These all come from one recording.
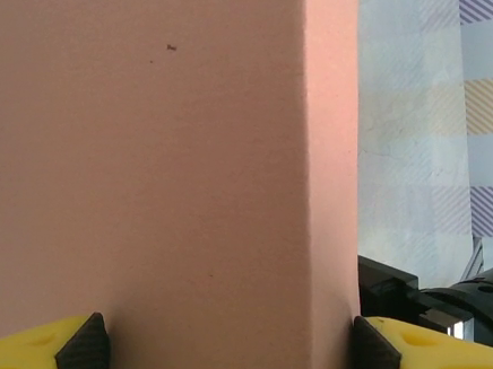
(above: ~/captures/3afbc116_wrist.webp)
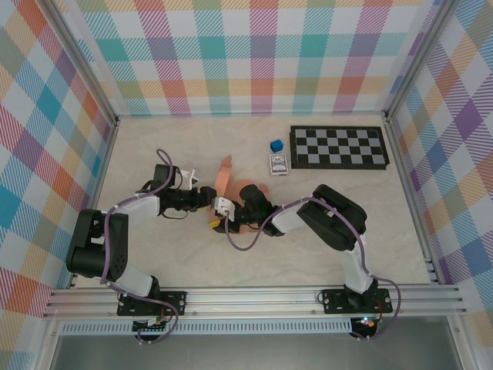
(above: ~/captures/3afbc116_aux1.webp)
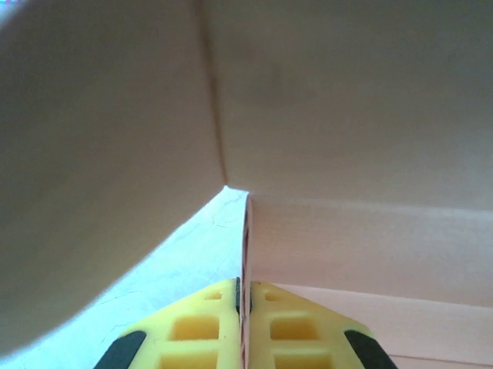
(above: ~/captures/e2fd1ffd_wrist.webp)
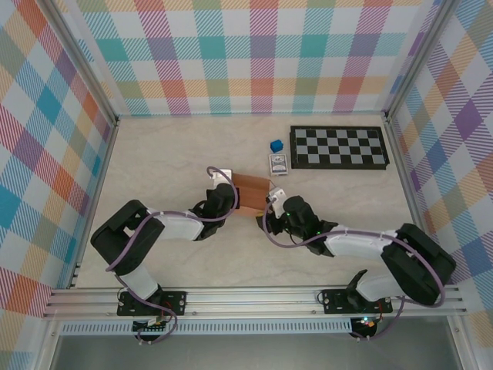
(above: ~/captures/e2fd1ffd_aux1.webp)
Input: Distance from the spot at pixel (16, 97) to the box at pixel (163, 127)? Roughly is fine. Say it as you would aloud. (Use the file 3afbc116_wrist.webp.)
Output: five centimetres
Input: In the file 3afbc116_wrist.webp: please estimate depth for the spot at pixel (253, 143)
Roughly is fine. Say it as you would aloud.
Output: seven centimetres
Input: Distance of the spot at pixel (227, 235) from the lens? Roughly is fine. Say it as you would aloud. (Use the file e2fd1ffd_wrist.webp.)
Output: nineteen centimetres
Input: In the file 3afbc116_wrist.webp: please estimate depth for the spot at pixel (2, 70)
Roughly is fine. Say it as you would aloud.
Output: eleven centimetres
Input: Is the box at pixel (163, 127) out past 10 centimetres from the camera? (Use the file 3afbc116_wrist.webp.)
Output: no
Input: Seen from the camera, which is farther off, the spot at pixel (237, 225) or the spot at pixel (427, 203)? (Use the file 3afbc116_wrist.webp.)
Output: the spot at pixel (427, 203)
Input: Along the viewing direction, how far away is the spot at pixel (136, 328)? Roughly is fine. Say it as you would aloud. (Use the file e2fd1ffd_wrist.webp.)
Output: six centimetres
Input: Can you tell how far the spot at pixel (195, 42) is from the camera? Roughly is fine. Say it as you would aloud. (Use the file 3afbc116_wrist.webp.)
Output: seven centimetres
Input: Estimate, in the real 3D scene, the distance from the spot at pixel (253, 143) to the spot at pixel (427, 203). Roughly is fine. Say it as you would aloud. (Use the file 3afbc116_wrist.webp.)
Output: forty-seven centimetres
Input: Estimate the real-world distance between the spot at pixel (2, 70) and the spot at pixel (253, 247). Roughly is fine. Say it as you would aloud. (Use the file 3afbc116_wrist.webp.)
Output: eight centimetres
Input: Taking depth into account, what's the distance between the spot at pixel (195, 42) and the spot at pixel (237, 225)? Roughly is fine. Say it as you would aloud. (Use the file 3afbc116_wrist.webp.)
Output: three centimetres
